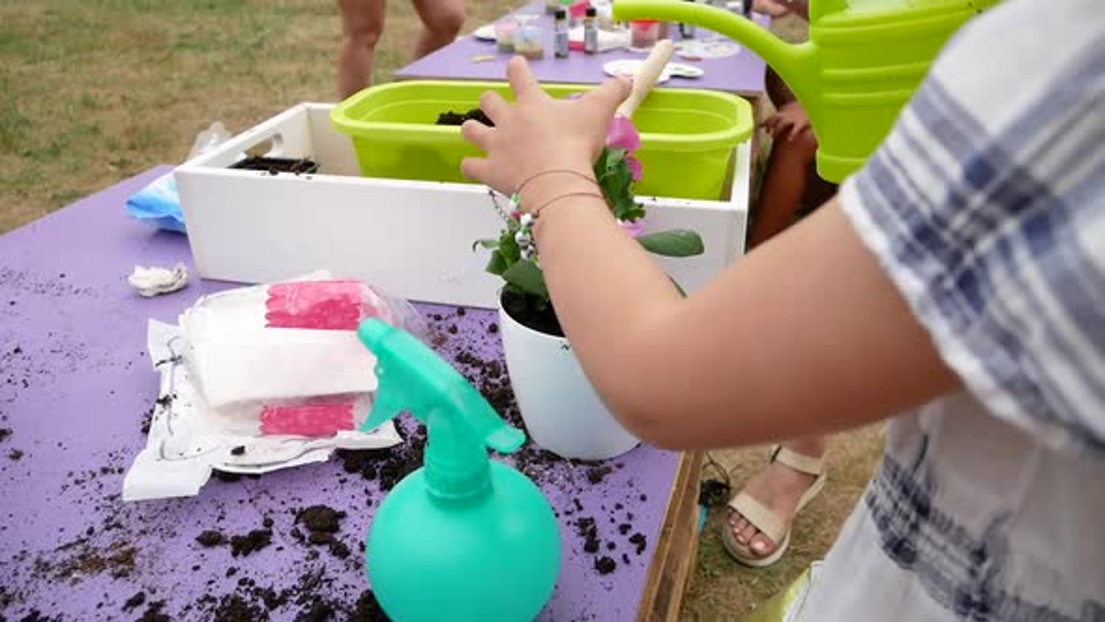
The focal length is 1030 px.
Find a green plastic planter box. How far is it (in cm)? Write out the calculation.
Location: (439, 148)
Edges: (334, 126), (742, 141)
Span in pixels = √((742 - 334)² + (141 - 126)²) = 408 px
Actual span ≈ 36.2 cm
Distance = focal length × actual span / span in pixels = 1030 × 36.2 / 408 = 91.4 cm
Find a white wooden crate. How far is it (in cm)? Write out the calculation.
Location: (384, 222)
Edges: (182, 205), (738, 244)
Span in pixels = √((738 - 182)² + (244 - 205)²) = 557 px
Actual span ≈ 47.1 cm
Distance = focal length × actual span / span in pixels = 1030 × 47.1 / 557 = 87.1 cm
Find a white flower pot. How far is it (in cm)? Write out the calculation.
Location: (559, 396)
Edges: (499, 306), (605, 458)
Span in pixels = √((605 - 499)² + (458 - 306)²) = 185 px
Actual span ≈ 12.5 cm
Distance = focal length × actual span / span in pixels = 1030 × 12.5 / 185 = 69.6 cm
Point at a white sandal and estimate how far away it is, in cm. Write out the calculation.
Location: (768, 516)
Edges: (738, 561), (810, 458)
Span in pixels = √((810 - 738)² + (561 - 458)²) = 126 px
Actual span ≈ 14.2 cm
Distance = focal length × actual span / span in pixels = 1030 × 14.2 / 126 = 116.1 cm
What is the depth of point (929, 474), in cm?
52.0
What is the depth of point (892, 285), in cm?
40.5
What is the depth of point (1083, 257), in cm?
37.9
